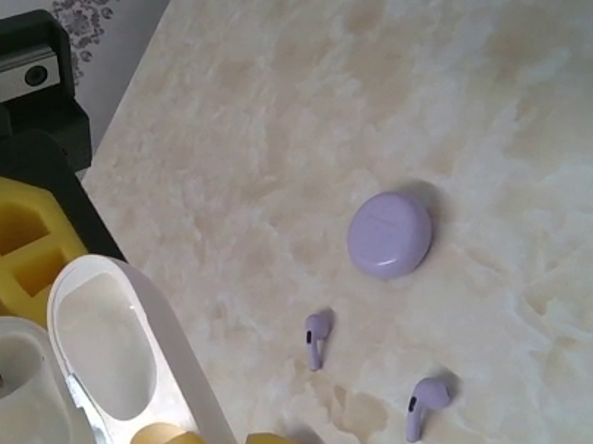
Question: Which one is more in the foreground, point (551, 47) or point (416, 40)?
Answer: Point (551, 47)

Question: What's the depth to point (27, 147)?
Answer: Roughly 112 mm

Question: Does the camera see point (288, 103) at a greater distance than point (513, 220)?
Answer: Yes

